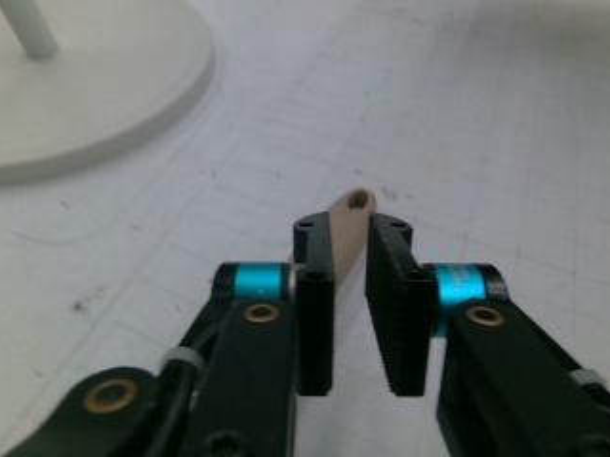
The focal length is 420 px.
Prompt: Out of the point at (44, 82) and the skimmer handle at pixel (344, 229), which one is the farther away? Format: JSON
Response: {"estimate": "point at (44, 82)"}

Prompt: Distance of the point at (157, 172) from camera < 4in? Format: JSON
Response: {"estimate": false}

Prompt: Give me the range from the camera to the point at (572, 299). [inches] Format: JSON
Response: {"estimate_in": 6.8}

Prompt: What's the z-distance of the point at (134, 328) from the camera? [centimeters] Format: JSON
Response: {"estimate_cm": 15.9}

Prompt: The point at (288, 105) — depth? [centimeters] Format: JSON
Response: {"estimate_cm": 24.8}

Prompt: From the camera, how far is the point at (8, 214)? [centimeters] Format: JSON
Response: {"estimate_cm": 19.2}

